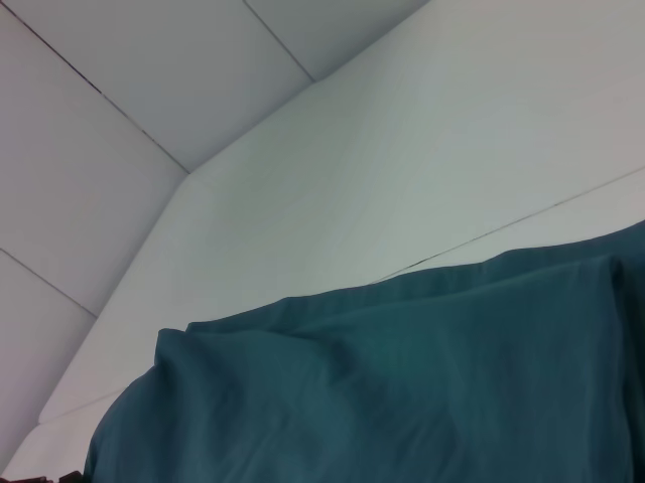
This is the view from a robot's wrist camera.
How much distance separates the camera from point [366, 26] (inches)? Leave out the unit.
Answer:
38.5
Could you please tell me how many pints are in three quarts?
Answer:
Six pints.
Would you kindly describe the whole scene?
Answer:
A piece of dark teal fabric with soft folds fills the lower part of the view. Behind it are plain, pale surfaces with thin seam lines, and the view appears tilted.
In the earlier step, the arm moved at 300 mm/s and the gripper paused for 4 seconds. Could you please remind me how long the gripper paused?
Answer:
4 seconds.
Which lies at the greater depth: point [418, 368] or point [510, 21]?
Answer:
point [510, 21]
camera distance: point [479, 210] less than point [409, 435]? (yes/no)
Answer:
no
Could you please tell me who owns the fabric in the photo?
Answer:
Sorry, the photo can't show that.
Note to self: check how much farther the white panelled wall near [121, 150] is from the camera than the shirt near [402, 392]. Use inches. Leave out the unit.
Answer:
31.9
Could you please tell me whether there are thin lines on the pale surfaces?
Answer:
Yes, thin lines run across the pale surfaces.
